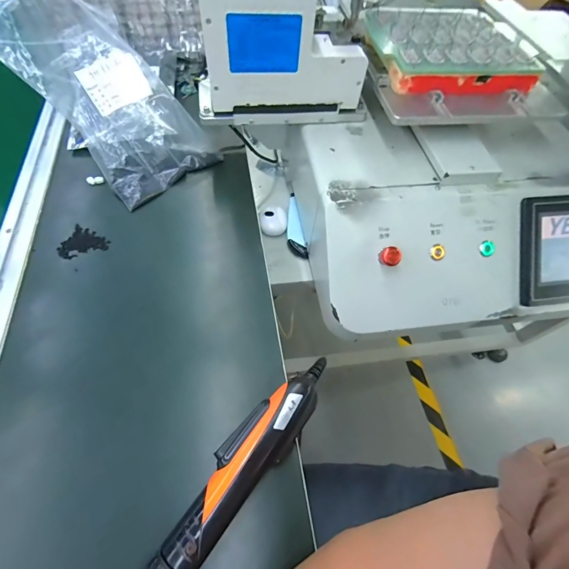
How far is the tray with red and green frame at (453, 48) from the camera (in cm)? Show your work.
Endpoints: (373, 49), (536, 53)
Real span ≈ 22.8 cm
Span in pixels = √((536 - 373)² + (53 - 49)²) = 163 px
Focal length ≈ 320 px
Distance from the camera = focal length × real span / span in pixels = 320 × 22.8 / 163 = 44.8 cm
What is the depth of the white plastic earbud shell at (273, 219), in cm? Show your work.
Endpoints: (273, 206), (273, 237)
Real span ≈ 5.2 cm
Span in pixels = 237 - 206 = 31 px
Distance from the camera = focal length × real span / span in pixels = 320 × 5.2 / 31 = 53.7 cm
